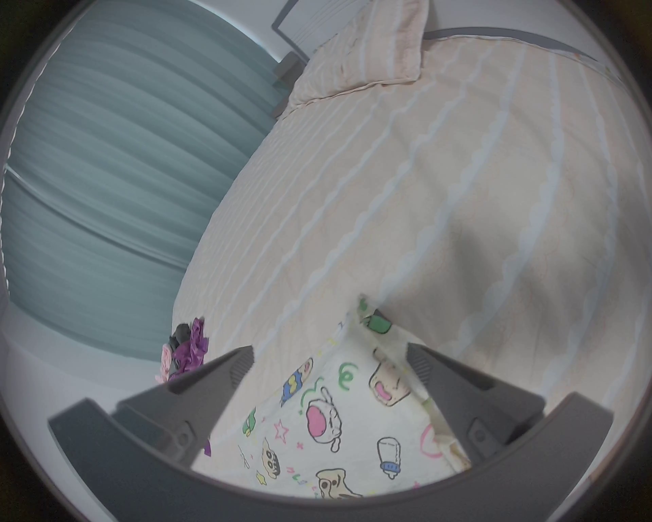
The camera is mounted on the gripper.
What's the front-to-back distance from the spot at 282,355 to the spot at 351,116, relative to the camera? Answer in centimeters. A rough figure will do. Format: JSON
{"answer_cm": 10}
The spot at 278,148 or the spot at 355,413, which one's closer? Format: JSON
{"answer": "spot at 355,413"}
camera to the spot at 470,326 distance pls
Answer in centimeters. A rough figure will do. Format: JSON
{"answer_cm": 10}
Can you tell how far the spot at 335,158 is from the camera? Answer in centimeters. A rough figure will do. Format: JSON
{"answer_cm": 29}
